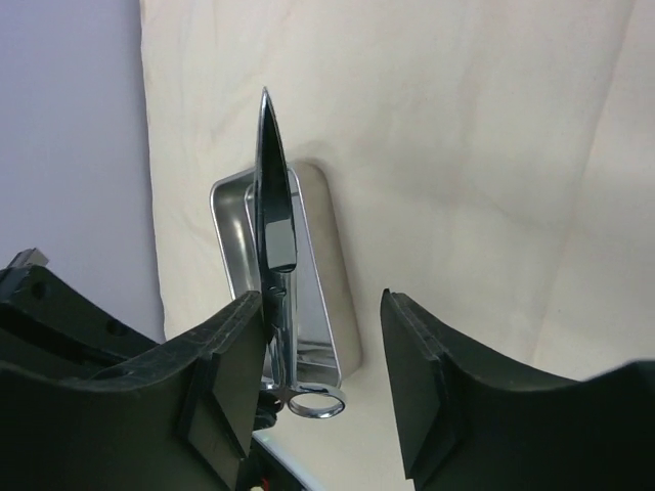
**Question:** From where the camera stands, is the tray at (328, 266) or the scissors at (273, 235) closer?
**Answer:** Should be the scissors.

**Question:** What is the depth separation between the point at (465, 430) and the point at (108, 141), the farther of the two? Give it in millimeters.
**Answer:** Looks like 556 millimeters.

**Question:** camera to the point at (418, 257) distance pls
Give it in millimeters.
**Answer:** Around 340 millimeters.

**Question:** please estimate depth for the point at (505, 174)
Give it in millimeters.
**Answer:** The camera is 278 millimeters from the point at (505, 174).

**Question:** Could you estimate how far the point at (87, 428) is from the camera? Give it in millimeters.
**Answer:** Somewhere near 47 millimeters.

